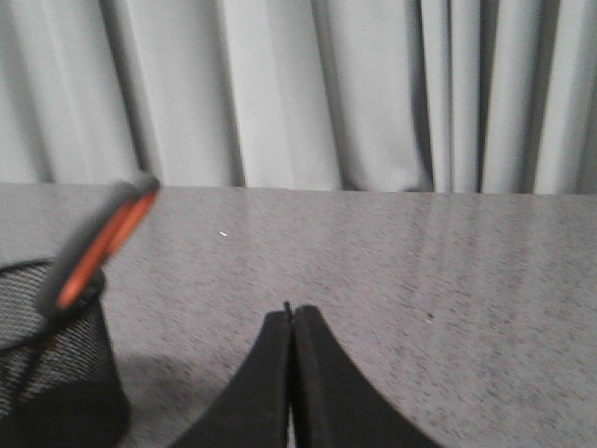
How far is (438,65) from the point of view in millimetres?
568

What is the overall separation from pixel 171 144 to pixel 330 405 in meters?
0.63

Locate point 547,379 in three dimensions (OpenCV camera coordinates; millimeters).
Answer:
(155, 96, 316)

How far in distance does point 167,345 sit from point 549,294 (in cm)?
29.7

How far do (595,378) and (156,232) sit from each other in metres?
0.42

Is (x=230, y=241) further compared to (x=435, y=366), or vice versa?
(x=230, y=241)

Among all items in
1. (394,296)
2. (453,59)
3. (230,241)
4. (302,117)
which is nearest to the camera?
(394,296)

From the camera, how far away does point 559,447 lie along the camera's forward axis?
27.1 centimetres

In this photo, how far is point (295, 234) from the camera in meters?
0.52

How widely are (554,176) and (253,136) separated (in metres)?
0.37

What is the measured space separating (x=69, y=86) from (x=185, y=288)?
0.37m

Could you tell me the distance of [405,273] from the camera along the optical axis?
0.44 metres

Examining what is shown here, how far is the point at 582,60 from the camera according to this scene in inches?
20.85

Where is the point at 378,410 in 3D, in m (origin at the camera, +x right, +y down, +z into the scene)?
(0.012, 0.027, 0.073)

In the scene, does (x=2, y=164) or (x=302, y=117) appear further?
(x=2, y=164)

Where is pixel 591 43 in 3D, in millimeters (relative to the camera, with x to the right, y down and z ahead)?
(310, -192, 529)

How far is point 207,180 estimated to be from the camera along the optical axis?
2.251 ft

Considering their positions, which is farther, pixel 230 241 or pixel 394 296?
pixel 230 241

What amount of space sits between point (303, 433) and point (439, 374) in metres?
0.26

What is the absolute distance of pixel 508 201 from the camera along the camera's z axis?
1.821ft

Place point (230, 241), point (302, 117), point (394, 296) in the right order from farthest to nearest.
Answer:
point (302, 117) → point (230, 241) → point (394, 296)

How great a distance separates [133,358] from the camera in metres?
0.36

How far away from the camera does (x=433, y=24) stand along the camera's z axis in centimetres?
55.3
